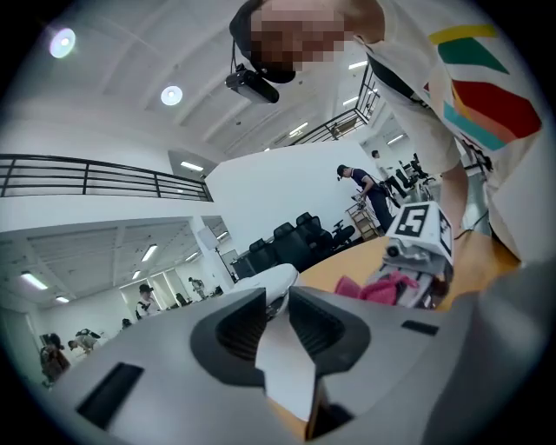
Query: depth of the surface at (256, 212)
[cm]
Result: 355.3
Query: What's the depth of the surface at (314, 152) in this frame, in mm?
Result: 3270
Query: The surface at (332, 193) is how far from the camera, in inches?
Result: 126.5
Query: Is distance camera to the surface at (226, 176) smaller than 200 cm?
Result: no
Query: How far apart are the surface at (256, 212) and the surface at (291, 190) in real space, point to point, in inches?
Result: 43.5
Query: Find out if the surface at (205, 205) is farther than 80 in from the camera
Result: yes
